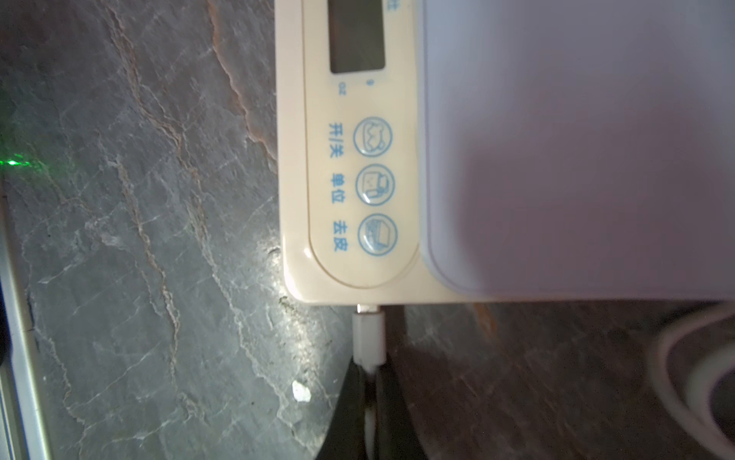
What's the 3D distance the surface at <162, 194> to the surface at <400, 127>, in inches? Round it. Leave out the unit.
4

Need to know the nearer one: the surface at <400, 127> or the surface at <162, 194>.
surface at <400, 127>

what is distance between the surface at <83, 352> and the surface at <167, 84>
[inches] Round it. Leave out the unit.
5

